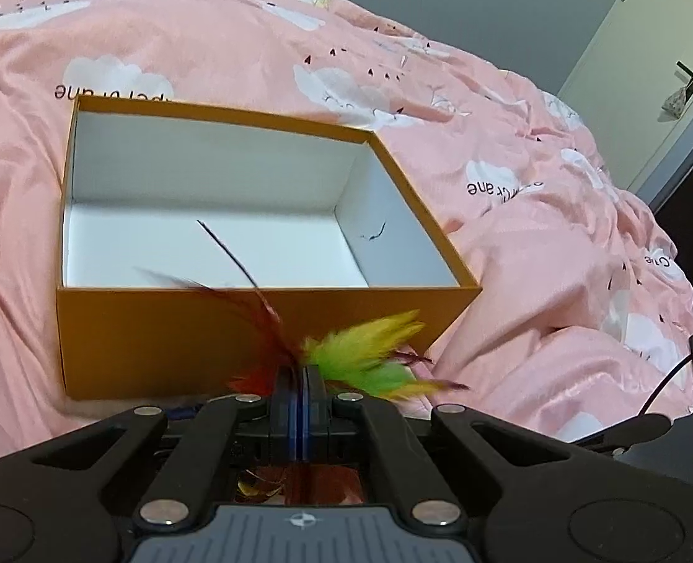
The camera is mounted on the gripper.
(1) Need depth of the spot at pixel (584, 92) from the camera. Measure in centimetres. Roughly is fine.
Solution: The spot at pixel (584, 92) sits about 221 cm away.
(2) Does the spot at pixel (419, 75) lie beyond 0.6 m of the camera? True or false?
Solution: True
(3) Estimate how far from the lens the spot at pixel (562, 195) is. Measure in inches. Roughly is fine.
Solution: 26 in from the camera.
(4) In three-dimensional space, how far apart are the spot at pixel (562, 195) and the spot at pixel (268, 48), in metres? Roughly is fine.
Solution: Around 0.49 m.
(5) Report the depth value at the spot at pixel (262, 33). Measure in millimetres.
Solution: The camera is 592 mm from the spot at pixel (262, 33).
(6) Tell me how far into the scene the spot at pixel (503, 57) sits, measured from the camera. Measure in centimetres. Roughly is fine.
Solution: Estimated at 216 cm.
